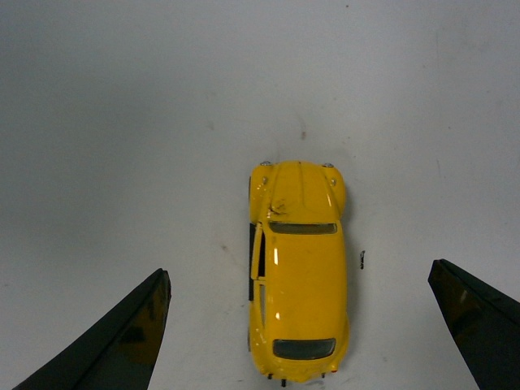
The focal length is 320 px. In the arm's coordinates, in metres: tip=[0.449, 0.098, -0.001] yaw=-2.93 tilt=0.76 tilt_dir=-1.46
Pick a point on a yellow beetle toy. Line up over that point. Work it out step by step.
Yellow beetle toy: pixel (300, 276)
Going straight down, the gripper lands at: (270, 272)
Error right in the picture ≈ 0.012 m
Error up in the picture ≈ -0.002 m
Picture right, in the arm's axes = (cos(yaw), sin(yaw)) = (cos(-2.93), sin(-2.93)) = (-0.978, -0.210)
Picture up, in the arm's axes = (-sin(yaw), cos(yaw)) = (0.210, -0.978)
Move = error right × picture right + error up × picture up = 0.012 × (-0.978, -0.210) + (-0.002) × (0.210, -0.978) = (-0.012, -0.001) m
Target = tip + move = (0.449, 0.098) + (-0.012, -0.001) = (0.437, 0.097) m
Distance to move = √((-0.012)² + (-0.001)²) = 0.012 m
Already lined up (within 0.02 m)? 0.012 < 0.02, so yes
